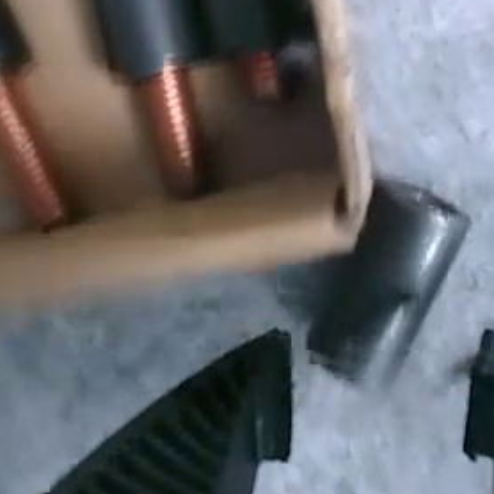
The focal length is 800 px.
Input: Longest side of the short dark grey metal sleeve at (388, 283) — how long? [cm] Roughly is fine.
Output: 3 cm
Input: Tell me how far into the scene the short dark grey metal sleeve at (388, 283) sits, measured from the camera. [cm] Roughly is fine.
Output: 14 cm
